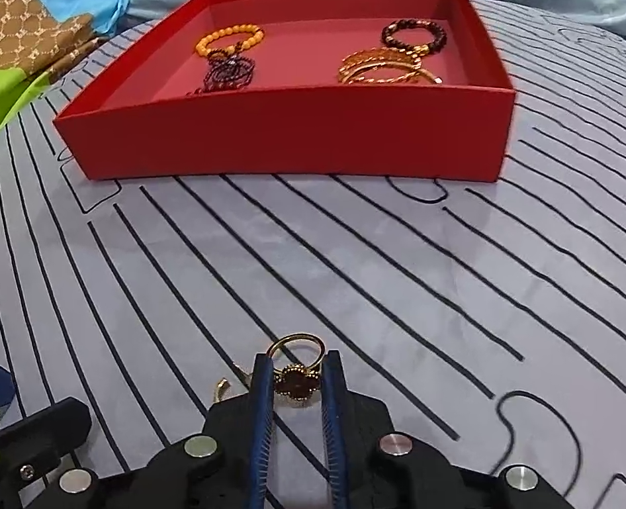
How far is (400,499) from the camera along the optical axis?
0.065m

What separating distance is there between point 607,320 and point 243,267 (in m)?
0.154

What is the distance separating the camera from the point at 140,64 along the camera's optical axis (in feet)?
0.873

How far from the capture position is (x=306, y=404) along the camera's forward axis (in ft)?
0.431

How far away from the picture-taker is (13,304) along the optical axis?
179 millimetres

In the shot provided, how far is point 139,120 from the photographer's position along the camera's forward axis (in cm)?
18.6

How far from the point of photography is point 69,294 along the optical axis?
17.8 centimetres

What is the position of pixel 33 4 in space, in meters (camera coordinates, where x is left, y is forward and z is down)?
(0.410, 0.418, -0.379)

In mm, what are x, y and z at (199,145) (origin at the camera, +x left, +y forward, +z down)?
(57, 196, -55)

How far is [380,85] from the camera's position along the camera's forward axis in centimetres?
15.4

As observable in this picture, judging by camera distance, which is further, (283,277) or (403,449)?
(283,277)

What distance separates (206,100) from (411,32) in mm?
226

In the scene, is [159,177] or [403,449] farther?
[159,177]

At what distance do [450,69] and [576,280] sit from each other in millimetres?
181

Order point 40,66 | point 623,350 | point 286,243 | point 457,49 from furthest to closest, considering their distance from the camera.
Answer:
point 40,66 > point 457,49 > point 286,243 > point 623,350

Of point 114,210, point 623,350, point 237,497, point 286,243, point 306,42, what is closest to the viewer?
point 237,497

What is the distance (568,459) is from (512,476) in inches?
2.56

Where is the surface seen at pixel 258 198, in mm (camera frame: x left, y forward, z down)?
(26, 198, -27)

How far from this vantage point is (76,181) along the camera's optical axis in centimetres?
23.8

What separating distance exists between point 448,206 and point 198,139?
12.4 centimetres

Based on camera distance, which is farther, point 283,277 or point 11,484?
point 283,277

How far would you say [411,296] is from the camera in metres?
0.152

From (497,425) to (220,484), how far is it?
0.303ft
